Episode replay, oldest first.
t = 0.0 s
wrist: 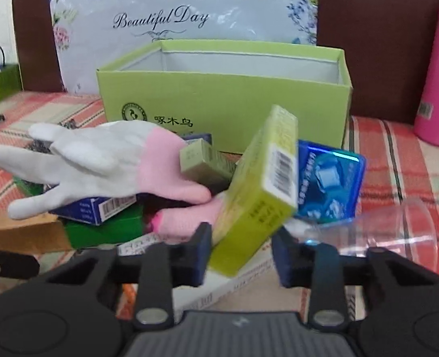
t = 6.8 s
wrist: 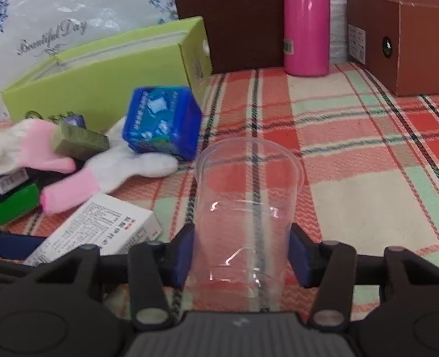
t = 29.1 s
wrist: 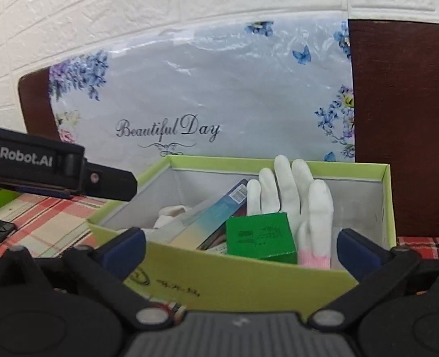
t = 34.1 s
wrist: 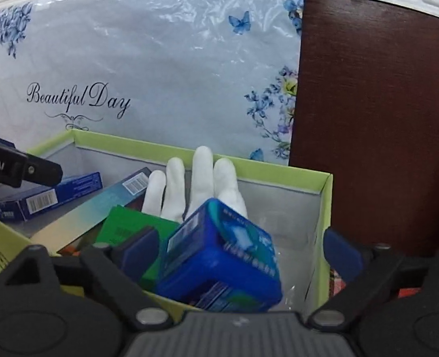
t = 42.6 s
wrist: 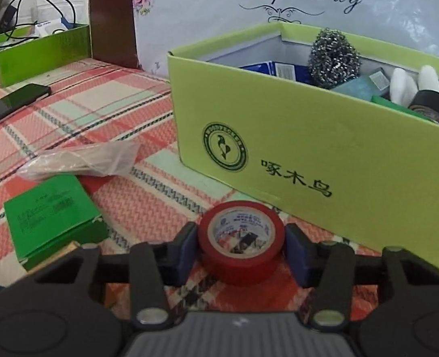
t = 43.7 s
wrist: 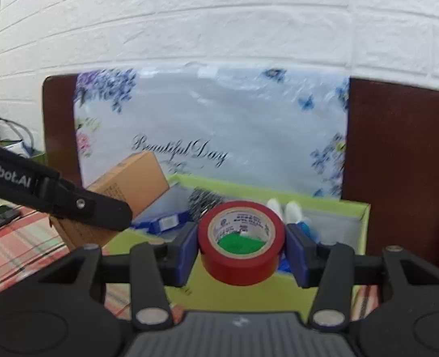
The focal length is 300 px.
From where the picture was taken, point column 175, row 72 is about 0.421 m away.
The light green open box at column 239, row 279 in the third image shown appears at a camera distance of 0.222 m.
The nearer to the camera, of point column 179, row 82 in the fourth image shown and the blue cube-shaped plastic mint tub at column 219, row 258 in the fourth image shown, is the blue cube-shaped plastic mint tub at column 219, row 258 in the fourth image shown.
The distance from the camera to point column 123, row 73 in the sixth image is 0.466 m.
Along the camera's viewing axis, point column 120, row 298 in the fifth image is 0.131 m out.
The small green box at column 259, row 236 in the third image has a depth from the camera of 0.276 m.
